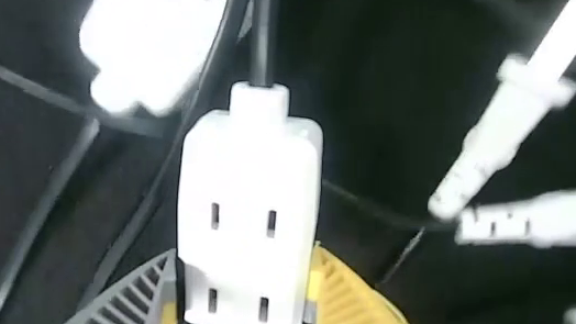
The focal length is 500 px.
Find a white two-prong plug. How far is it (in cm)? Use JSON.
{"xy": [252, 157], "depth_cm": 10.3}
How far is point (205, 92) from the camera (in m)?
0.121
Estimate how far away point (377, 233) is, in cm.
13.5
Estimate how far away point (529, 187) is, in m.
0.127
